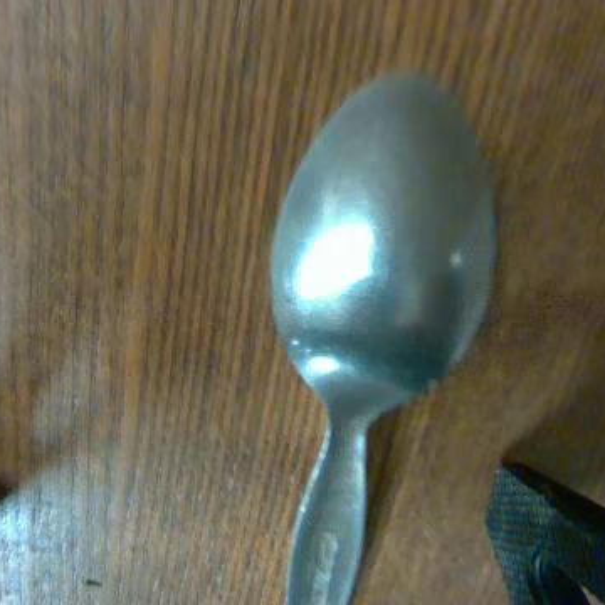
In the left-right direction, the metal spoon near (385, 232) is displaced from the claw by 22 millimetres right.
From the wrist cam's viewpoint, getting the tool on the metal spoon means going up.
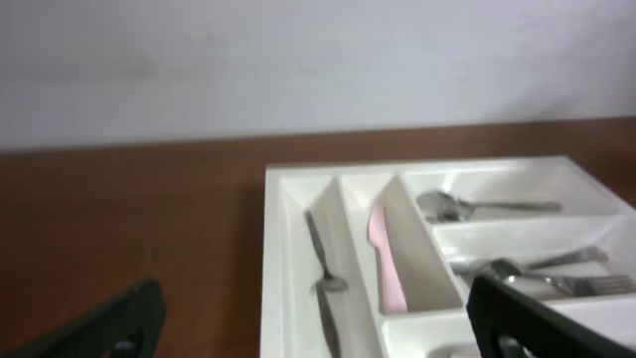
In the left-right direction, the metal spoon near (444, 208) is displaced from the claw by 167 millimetres right.
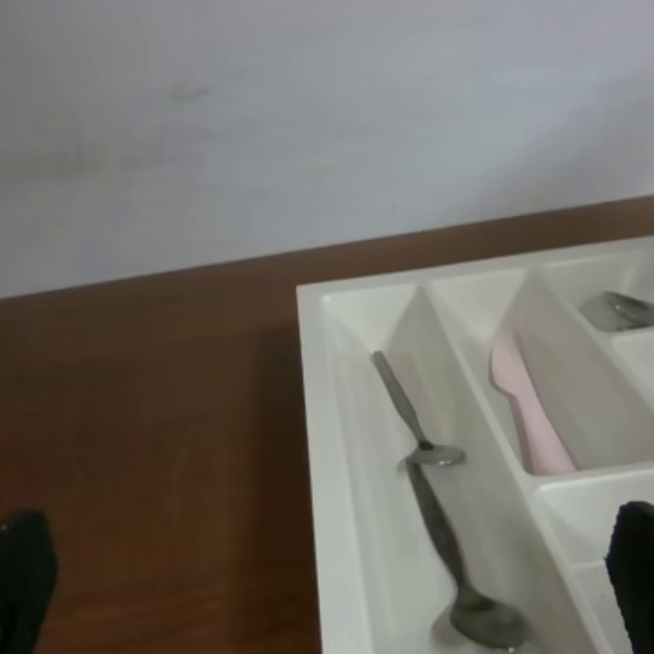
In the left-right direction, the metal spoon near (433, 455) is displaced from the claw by 56 millimetres right.
